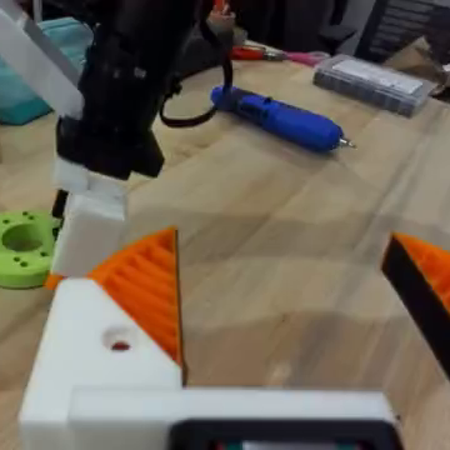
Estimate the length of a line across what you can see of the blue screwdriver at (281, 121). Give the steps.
Real size ≈ 4.2 cm
Edge pixels: (277, 134), (288, 105)
Size in pixels = √((288 - 277)² + (134 - 105)²) = 31 px
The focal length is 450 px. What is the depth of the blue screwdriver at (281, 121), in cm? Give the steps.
Distance = focal length × real size / size in pixels = 450 × 4.2 / 31 = 61.0 cm
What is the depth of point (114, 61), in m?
0.28
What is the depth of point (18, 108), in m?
0.58
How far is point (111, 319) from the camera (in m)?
0.14
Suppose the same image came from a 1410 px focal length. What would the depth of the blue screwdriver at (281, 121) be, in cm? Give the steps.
Distance = focal length × real size / size in pixels = 1410 × 4.2 / 31 = 191.0 cm
